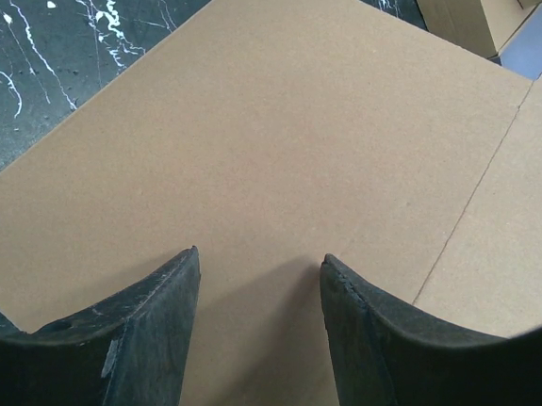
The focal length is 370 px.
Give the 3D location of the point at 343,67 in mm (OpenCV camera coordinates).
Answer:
(42, -78, 215)

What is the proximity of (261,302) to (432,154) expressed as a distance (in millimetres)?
120

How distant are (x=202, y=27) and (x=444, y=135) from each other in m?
0.154

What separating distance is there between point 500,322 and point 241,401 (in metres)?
0.118

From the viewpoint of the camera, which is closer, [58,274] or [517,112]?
[58,274]

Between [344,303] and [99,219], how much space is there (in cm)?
12.6

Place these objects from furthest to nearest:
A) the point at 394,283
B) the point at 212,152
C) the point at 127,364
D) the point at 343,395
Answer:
the point at 212,152, the point at 394,283, the point at 343,395, the point at 127,364

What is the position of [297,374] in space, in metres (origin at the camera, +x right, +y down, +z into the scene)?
(0.011, 0.071, 0.151)

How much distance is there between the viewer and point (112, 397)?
0.213 feet

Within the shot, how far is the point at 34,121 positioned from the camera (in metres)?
0.223

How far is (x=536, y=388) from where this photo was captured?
3.6 cm

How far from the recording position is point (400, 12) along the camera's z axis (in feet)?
1.393

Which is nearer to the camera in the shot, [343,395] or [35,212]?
[343,395]

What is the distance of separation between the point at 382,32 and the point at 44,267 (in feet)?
0.735

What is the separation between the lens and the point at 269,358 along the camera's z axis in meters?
0.152

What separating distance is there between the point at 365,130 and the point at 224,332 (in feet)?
0.414

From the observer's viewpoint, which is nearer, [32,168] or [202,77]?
[32,168]

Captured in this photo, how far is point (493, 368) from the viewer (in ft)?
0.139

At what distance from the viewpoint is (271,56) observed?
21.5 centimetres

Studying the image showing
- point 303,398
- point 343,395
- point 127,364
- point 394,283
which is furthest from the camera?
point 394,283

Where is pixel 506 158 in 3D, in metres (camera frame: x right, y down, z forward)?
(0.127, -0.024, 0.201)

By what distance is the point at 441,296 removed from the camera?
166 millimetres

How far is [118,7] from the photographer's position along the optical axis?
251mm
